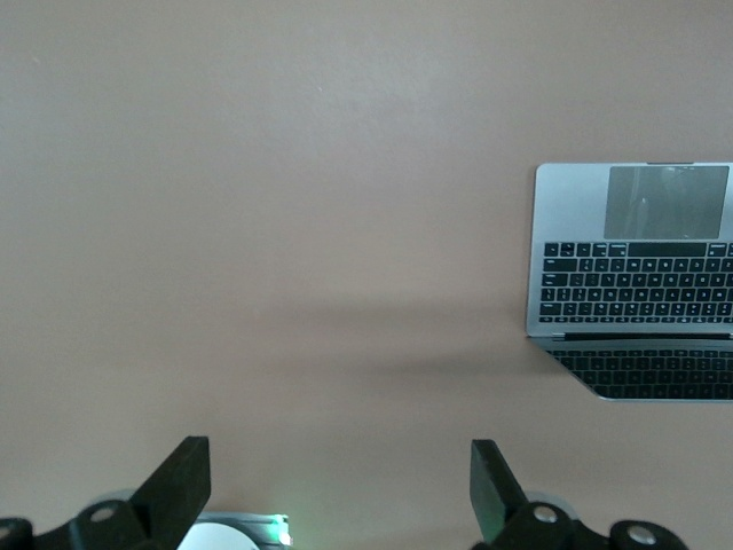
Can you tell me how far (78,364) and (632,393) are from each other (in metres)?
0.643

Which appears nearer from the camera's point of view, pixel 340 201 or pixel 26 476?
pixel 340 201

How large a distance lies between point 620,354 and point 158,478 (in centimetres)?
50.7

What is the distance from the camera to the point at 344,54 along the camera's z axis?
49.5cm

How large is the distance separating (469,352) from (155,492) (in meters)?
0.485

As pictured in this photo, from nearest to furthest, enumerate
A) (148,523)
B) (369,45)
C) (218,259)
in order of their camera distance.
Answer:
(148,523) < (369,45) < (218,259)

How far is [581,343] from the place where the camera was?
1.780 ft

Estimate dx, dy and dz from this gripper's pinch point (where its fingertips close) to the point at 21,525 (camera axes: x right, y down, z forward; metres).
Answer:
(-0.067, -0.008, -0.066)

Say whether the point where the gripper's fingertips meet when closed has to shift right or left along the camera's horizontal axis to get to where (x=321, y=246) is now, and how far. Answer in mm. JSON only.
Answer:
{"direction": "left", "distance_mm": 49}

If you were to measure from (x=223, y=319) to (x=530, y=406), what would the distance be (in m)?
0.412

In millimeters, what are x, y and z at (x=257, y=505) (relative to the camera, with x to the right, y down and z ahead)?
(-159, 317, 620)

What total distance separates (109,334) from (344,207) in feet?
1.142

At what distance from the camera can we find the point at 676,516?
603 millimetres

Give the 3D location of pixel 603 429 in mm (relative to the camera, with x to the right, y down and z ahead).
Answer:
(307, 196, 579)

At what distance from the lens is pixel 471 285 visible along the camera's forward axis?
54.5 centimetres

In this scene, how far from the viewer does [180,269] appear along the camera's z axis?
1.812 ft

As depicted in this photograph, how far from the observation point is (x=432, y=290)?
0.548m

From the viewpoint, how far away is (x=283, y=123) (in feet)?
1.680

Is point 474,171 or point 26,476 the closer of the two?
point 474,171

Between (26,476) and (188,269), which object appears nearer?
(188,269)

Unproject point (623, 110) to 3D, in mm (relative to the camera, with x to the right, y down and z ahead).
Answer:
(287, -192, 498)

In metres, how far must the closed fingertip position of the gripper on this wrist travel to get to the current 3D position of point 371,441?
0.456

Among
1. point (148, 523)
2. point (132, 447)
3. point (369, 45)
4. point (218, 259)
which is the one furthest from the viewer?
point (132, 447)

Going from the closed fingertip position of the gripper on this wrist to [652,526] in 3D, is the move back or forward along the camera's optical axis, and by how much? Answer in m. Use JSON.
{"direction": "back", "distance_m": 0.066}

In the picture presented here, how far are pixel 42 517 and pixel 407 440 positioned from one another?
53.7 cm

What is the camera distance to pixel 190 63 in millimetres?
502

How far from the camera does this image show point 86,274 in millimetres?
557
